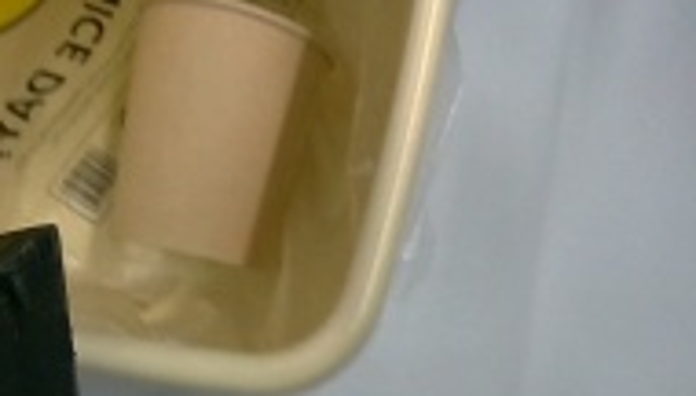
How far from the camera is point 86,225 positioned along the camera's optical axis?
12.50 inches

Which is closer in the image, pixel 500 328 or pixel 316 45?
pixel 316 45

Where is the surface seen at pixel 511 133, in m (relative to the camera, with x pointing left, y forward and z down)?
(-0.068, 0.329, -0.026)

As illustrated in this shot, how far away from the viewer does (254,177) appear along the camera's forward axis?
264 millimetres

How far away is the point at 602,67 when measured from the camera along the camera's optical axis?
1.096 feet

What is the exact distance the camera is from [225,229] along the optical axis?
26.2 cm

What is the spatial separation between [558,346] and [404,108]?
0.167 metres

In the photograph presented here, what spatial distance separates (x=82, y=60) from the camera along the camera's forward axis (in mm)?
292

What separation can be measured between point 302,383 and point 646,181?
209 millimetres

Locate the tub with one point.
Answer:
(419, 159)

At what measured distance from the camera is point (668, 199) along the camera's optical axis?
322 millimetres

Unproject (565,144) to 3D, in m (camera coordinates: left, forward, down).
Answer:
(-0.091, 0.328, -0.022)

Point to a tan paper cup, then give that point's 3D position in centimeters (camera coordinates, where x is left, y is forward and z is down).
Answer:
[210, 122], at (4.4, 25.9, -2.4)

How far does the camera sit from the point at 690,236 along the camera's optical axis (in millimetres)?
319

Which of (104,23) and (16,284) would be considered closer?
(16,284)

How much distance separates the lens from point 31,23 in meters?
0.269

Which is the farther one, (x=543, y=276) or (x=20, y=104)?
(x=543, y=276)

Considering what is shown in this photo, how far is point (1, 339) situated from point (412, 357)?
9.74 inches

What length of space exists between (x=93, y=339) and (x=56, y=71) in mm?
147
